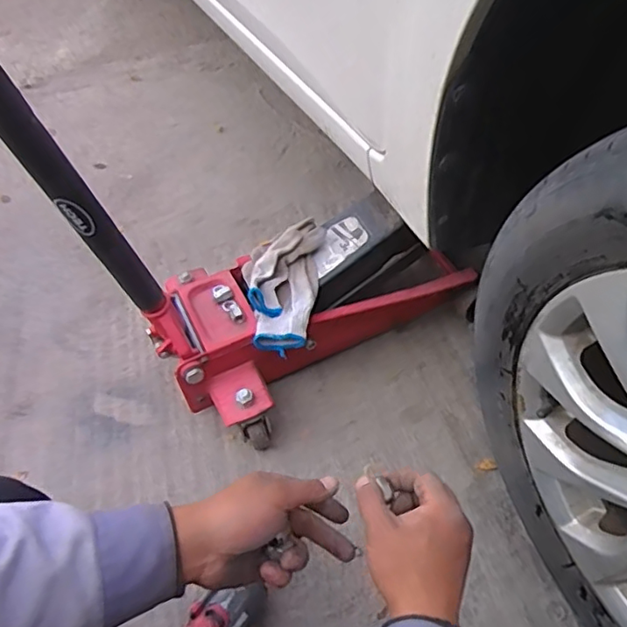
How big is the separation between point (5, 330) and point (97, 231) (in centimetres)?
54.6

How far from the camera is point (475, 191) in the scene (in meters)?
0.626

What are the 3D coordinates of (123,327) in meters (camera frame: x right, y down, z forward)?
(-0.354, 0.027, 1.081)

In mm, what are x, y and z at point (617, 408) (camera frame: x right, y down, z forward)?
(268, 84, 512)

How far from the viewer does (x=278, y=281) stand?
2.897 ft

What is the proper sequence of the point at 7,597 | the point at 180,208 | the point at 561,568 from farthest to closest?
the point at 180,208 → the point at 561,568 → the point at 7,597

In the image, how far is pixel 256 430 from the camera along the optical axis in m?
0.860

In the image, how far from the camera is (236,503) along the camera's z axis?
0.448 metres

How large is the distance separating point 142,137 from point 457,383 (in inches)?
40.27

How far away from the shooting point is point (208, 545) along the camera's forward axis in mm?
440

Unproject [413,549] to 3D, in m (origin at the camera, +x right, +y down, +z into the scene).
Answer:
(0.077, 0.180, 0.445)

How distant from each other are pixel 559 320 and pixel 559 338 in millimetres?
24

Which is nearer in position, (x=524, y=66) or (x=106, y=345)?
(x=524, y=66)

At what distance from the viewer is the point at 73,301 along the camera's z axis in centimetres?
112.8

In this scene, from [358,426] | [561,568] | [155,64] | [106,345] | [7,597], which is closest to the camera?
[7,597]

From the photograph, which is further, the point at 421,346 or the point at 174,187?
the point at 174,187

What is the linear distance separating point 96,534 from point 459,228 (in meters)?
0.483

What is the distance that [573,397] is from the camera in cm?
53.3

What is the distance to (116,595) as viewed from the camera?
40.9 centimetres

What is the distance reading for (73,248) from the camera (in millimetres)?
1231

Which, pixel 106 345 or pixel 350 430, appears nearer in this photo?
pixel 350 430

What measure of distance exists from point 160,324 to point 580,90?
23.51 inches

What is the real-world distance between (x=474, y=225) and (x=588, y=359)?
0.681 ft
